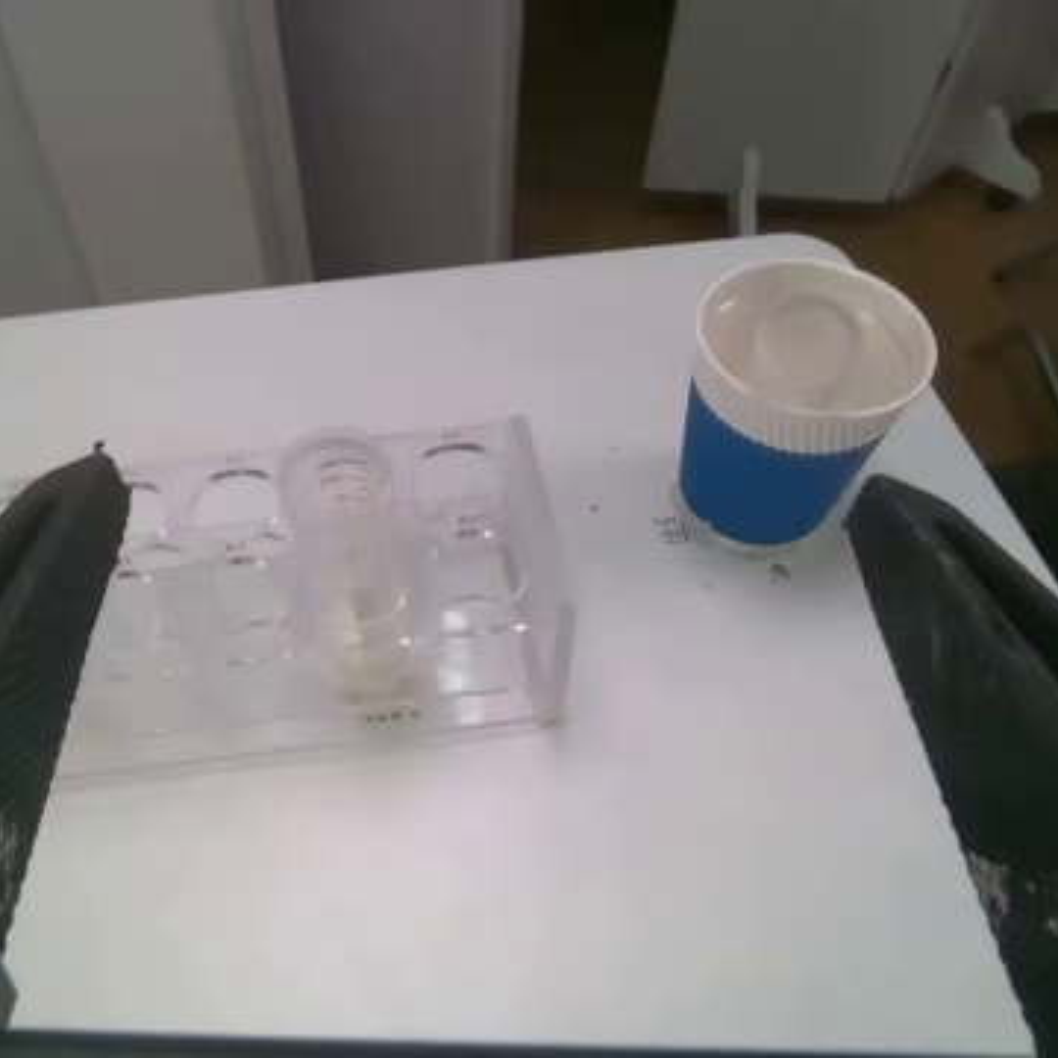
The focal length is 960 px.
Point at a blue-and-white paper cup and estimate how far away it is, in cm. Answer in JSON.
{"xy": [815, 342], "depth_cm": 30.0}
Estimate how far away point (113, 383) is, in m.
0.442
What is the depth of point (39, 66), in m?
1.091
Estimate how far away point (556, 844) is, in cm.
31.1
